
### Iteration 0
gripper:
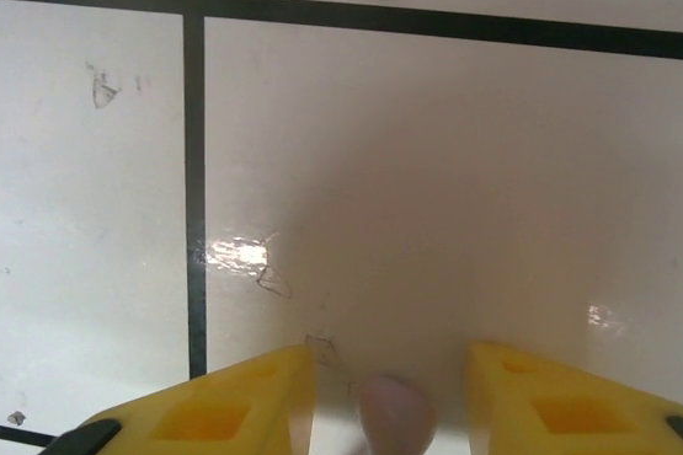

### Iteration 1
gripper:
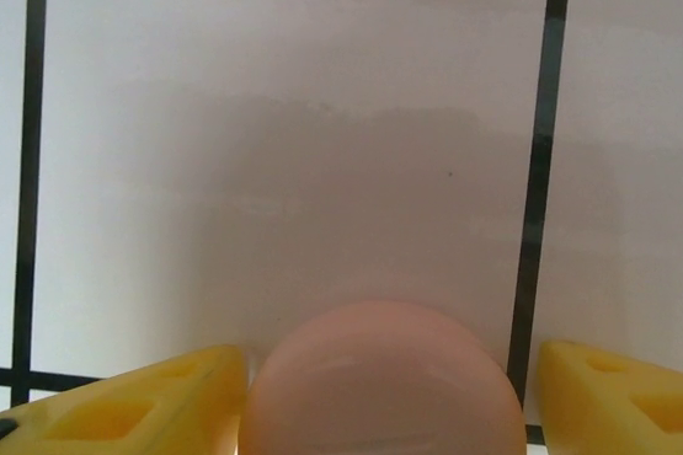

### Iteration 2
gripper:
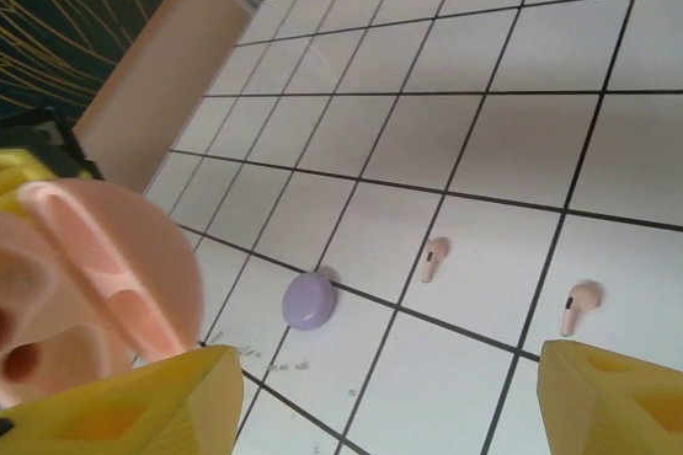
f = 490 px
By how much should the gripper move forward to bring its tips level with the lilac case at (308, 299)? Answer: ~0.252 meters.
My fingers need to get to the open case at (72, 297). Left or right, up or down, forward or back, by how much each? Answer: Left: 0.061 meters, up: 0.013 meters, forward: 0.005 meters.
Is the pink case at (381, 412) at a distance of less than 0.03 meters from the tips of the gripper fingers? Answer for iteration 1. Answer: Yes.
